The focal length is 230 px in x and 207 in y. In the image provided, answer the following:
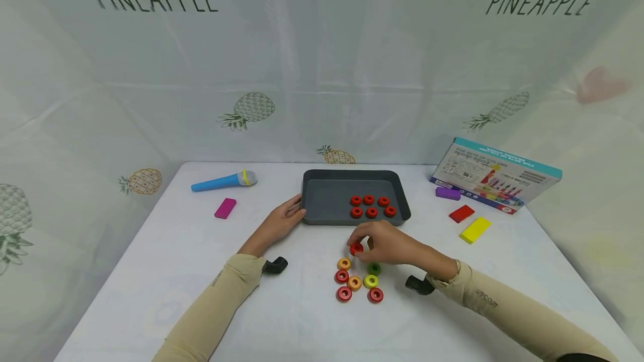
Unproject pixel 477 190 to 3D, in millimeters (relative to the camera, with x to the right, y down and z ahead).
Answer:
(414, 28, 611)

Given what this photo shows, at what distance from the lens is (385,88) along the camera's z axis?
0.494 metres

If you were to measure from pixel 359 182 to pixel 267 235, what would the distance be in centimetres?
30.7

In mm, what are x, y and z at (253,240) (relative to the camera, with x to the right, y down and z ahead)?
(-139, 135, 472)

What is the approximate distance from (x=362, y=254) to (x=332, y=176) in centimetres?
27.9

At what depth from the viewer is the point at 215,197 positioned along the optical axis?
2.056ft

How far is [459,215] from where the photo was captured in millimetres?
589

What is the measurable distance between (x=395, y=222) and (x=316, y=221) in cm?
20.2

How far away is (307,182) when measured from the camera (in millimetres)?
641

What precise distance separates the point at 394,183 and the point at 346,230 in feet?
0.704

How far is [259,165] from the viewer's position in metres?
0.714

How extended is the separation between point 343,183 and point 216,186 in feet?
1.164

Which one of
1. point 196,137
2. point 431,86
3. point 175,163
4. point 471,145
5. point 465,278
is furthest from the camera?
point 175,163

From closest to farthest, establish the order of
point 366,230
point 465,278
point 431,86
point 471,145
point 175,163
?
point 465,278, point 366,230, point 431,86, point 471,145, point 175,163

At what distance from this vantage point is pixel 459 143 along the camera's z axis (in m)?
0.565

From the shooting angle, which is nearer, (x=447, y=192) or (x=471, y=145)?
(x=471, y=145)

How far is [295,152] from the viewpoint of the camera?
0.690 m

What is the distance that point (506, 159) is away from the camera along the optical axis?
51.8cm

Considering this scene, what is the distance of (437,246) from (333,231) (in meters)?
0.245

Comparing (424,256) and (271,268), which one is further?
(271,268)

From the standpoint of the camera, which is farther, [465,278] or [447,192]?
[447,192]

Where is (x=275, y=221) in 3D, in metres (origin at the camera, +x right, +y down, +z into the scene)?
(-0.100, 0.097, 0.491)

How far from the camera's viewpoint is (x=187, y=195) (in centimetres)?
62.8
